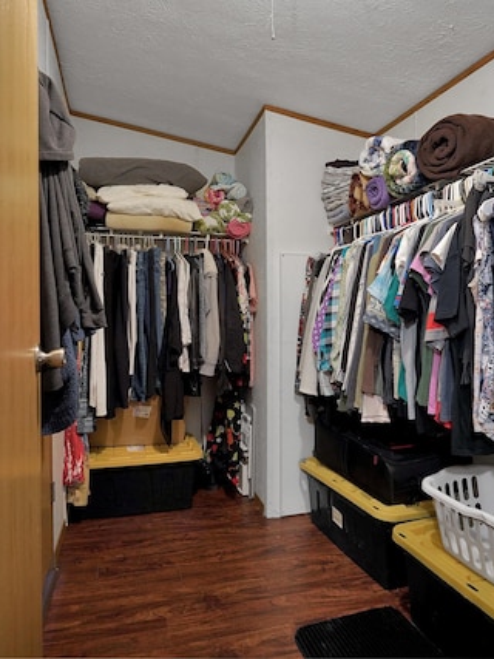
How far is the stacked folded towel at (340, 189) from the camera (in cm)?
225.8
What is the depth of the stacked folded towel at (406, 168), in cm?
174.3
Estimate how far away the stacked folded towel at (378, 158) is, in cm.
189.3
